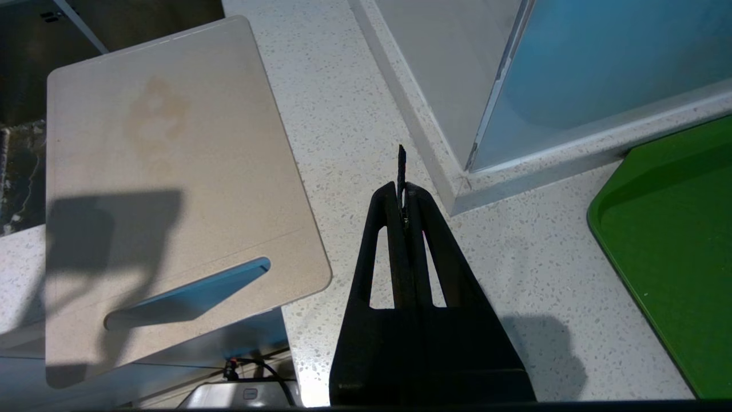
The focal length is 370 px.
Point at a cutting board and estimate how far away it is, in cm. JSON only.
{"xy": [165, 189], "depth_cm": 36.8}
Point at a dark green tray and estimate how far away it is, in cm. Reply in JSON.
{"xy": [669, 241], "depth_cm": 32.6}
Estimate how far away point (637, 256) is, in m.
0.322
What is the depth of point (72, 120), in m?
0.410
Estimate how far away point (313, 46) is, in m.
0.458
